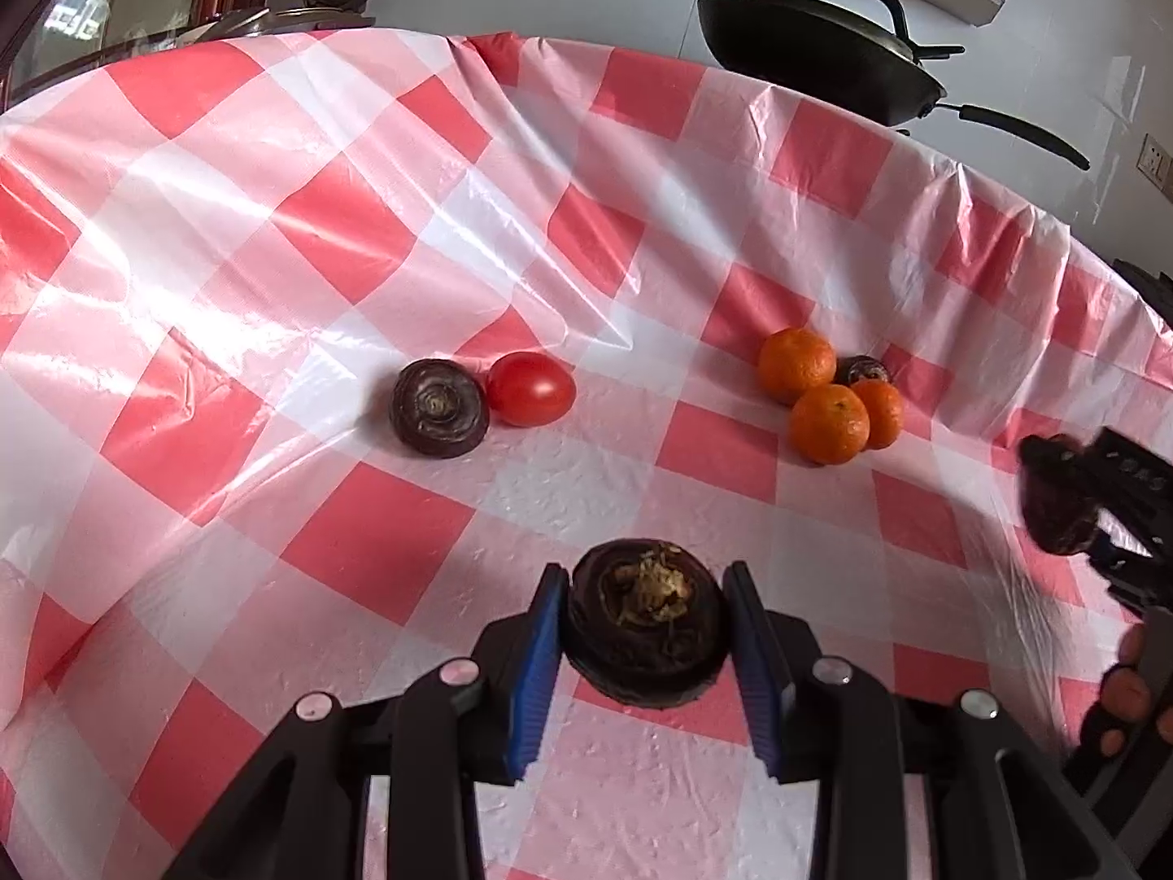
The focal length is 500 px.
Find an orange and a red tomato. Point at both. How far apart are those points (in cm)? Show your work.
Orange: at (829, 420), depth ≈ 23.4 cm
Red tomato: at (530, 391), depth ≈ 20.7 cm
Offset in the image plane ≈ 13.9 cm
Depth offset = 23.4 - 20.7 = 2.7 cm
Total distance = sqrt(offset in the image plane^2 + depth offset^2) = sqrt(13.9^2 + 2.7^2) = 14.2 cm
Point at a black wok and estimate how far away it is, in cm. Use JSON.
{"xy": [806, 45], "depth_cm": 36.1}
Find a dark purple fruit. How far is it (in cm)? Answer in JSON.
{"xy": [440, 405], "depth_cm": 18.5}
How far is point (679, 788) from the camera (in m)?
0.121
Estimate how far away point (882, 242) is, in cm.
25.3
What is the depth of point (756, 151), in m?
0.240
